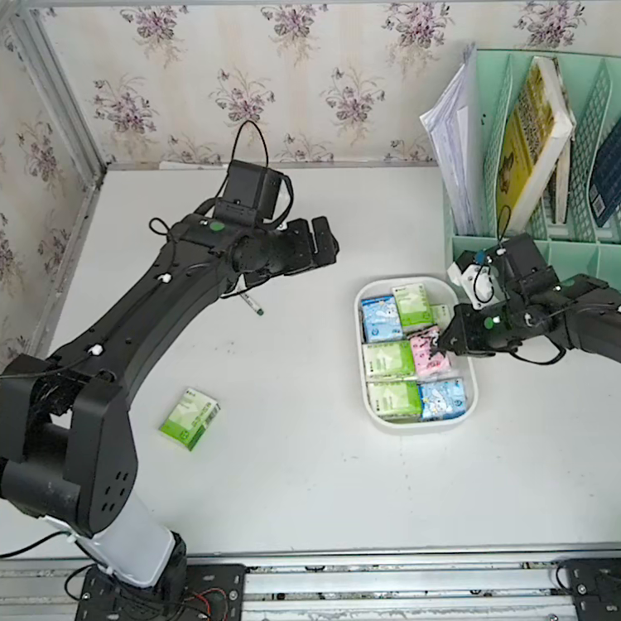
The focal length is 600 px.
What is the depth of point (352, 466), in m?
0.861
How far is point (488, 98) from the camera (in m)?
1.091
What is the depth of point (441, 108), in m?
0.902
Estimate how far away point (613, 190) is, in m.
1.078
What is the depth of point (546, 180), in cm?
99.6
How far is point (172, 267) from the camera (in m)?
0.568
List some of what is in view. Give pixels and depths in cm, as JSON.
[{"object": "thin book in organizer", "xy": [564, 169], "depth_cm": 102.8}, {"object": "white paper stack", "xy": [452, 120], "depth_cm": 89.3}, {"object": "yellow book", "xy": [546, 119], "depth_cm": 93.0}]
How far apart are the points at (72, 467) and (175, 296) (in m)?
0.161
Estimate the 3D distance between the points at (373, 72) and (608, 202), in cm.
48.9
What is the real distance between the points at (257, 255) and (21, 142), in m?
0.604
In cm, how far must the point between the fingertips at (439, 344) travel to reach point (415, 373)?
5.5
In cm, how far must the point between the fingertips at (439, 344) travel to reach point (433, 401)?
8.3
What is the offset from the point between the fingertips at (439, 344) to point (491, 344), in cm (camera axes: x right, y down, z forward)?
5.7, -1.9, -9.8
